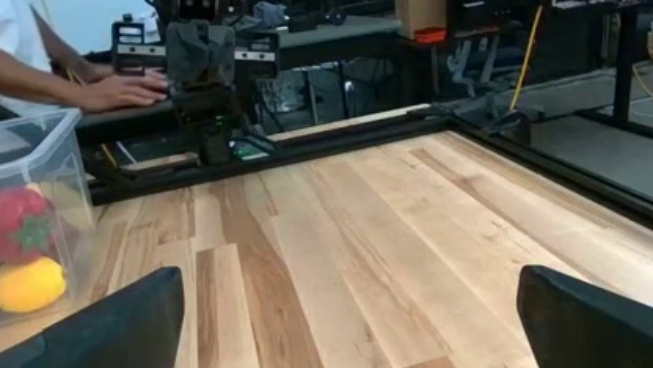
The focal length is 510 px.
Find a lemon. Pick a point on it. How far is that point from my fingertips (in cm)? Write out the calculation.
Where the fingertips would meet: at (361, 288), depth ≈ 10.9 cm
Lemon: at (25, 285), depth ≈ 46.1 cm
Ahead = object depth − fingertip depth = 46.1 − 10.9 = 35.2 cm
Right of the fingertips ≈ -27.1 cm
Down from the fingertips ≈ 5.8 cm
Straight-line distance = √(ahead² + right² + down²) = √(35.2² + (-27.1)² + 5.8²) = 44.8 cm
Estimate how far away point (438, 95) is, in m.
3.446
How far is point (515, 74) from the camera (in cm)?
354.0
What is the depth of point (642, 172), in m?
2.561
